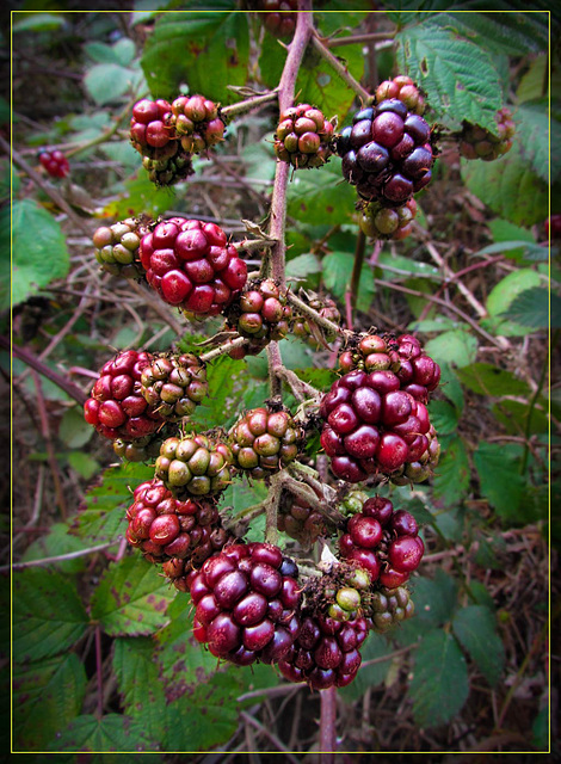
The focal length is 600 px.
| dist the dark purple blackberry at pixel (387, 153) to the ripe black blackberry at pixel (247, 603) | 8 centimeters |
